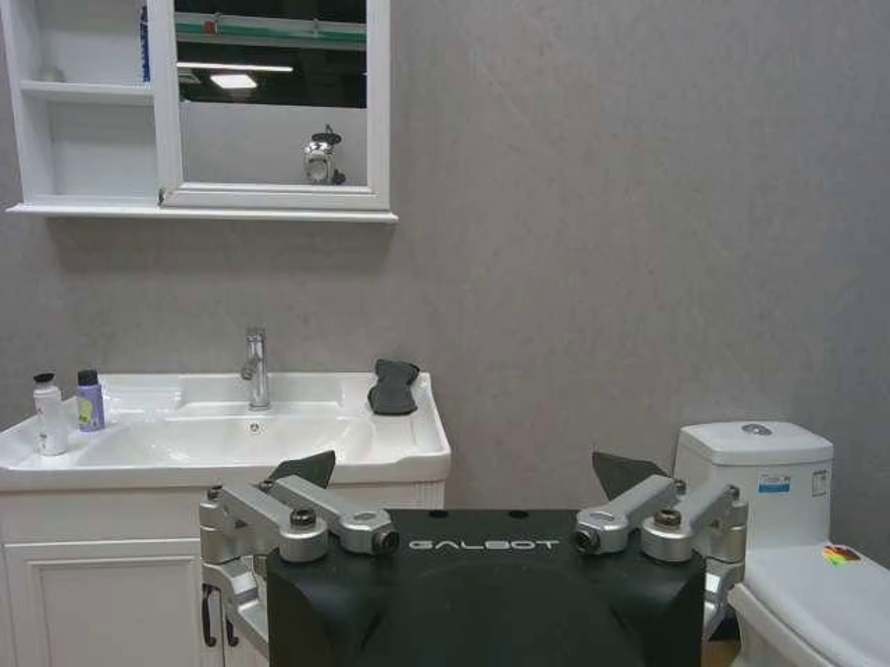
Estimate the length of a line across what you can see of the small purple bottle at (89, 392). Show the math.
True size ≈ 12.4 cm
Opposite edges: (88, 369), (92, 430)
Size in pixels = sqrt((92 - 88)^2 + (430 - 369)^2) = 61 px
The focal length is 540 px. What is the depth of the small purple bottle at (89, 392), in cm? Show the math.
Distance = focal length * true size / size in pixels = 540 * 12.4 / 61 = 109.8 cm
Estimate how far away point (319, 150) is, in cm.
116.8
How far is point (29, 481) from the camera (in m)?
0.83
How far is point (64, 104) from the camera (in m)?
1.16
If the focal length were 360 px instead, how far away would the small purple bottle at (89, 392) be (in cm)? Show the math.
Distance = focal length * true size / size in pixels = 360 * 12.4 / 61 = 73.2 cm
